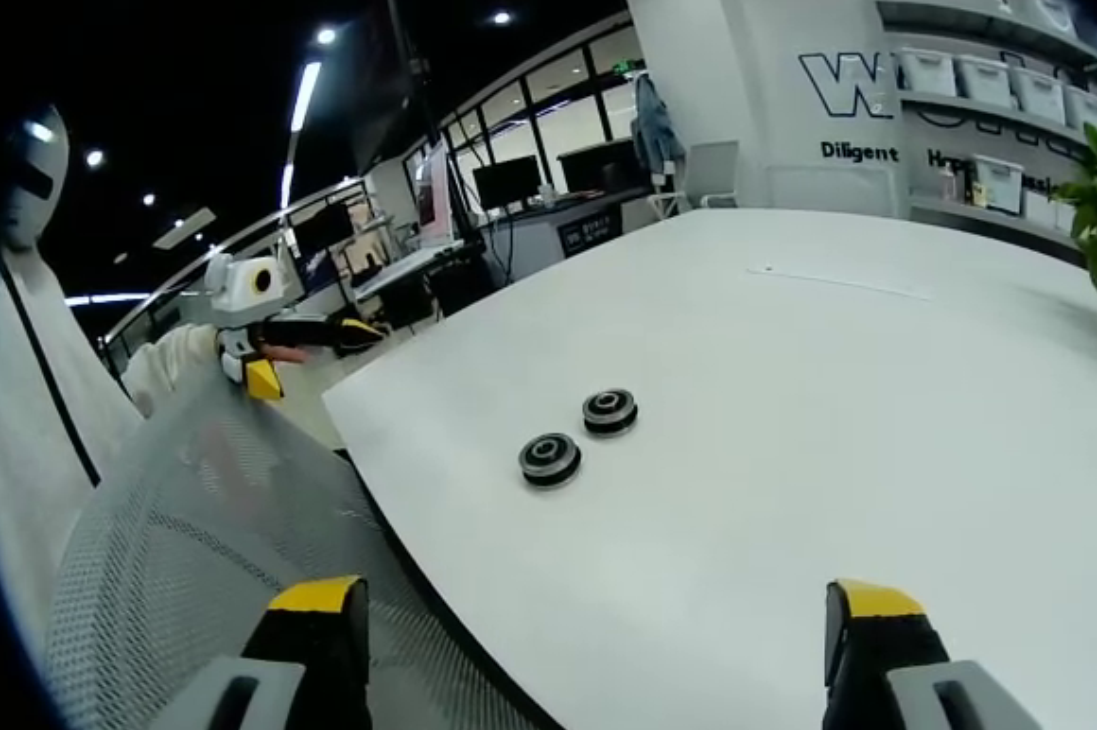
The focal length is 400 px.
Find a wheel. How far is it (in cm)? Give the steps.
Position in the image: (551, 458)
Opposite edges: (522, 473), (577, 445)
Size in pixels = √((577 - 522)² + (473 - 445)²) = 62 px
True size ≈ 4.3 cm
Depth = focal length · true size / size in pixels = 400 · 4.3 / 62 = 27.7 cm
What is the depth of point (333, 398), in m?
0.540
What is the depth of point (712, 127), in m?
2.040
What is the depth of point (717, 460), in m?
0.257
